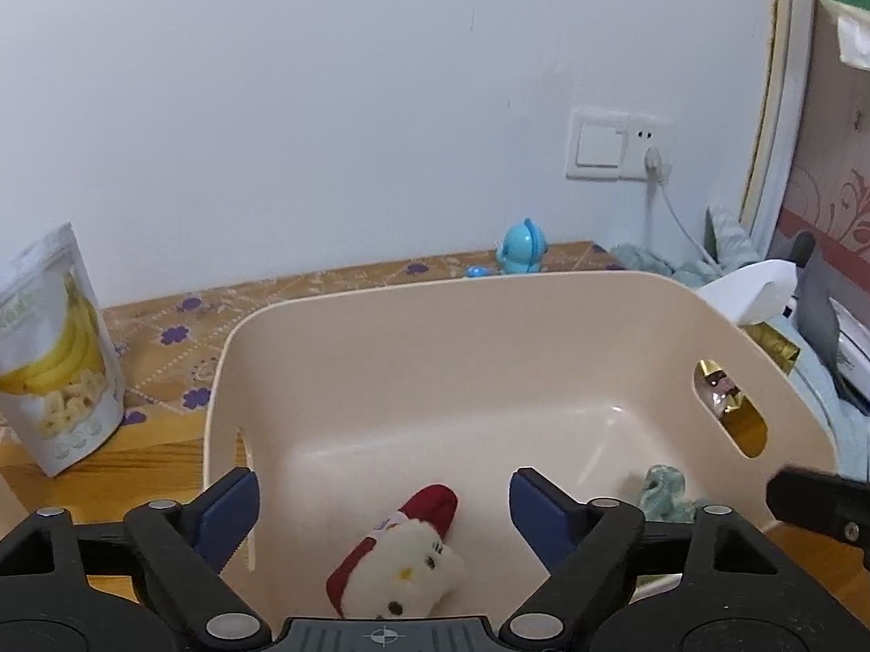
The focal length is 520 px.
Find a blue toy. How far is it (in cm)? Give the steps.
Position in the image: (522, 247)
Opposite edges: (498, 247), (547, 245)
Apparent size = sqrt((547 - 498)^2 + (247 - 245)^2) = 49 px
True size: about 5.2 cm
Distance from the camera = focal length * true size / apparent size = 520 * 5.2 / 49 = 55.2 cm
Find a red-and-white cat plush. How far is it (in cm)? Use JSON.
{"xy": [398, 564], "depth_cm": 23.0}
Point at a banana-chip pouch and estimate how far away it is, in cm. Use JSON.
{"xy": [50, 351], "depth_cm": 30.7}
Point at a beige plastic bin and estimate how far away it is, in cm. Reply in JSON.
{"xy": [526, 316], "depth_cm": 32.5}
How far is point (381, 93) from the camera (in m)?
0.470
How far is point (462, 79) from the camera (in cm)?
48.1
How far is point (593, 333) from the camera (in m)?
0.340
